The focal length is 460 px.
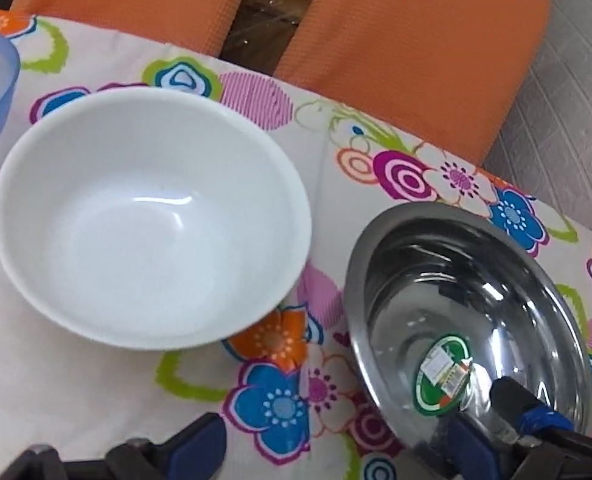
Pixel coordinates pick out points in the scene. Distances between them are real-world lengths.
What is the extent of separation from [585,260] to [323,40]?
0.491 m

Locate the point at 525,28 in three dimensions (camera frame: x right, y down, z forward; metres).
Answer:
(0.360, -0.369, 0.627)

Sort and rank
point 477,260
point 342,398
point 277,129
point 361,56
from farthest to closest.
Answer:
point 361,56
point 277,129
point 477,260
point 342,398

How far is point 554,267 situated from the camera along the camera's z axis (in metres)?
0.309

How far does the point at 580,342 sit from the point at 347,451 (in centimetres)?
13.3

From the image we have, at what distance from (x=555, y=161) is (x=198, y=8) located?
654 mm

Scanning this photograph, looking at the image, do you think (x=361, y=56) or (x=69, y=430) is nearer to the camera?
(x=69, y=430)

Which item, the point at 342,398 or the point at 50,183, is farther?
the point at 342,398

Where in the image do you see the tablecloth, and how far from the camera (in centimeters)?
(5, 392), 13.4 centimeters

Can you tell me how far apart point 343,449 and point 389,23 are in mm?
637

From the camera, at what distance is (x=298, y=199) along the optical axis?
17.3cm

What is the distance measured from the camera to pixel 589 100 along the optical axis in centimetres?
67.6

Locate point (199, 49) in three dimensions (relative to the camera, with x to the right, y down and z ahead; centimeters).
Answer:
(-14.4, -27.9, 61.0)

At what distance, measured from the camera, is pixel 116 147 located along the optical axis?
0.180 metres

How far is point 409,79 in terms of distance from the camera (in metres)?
0.681

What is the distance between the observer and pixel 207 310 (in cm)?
18.1

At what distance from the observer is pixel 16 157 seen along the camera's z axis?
13.8 cm

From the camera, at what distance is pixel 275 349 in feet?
0.610
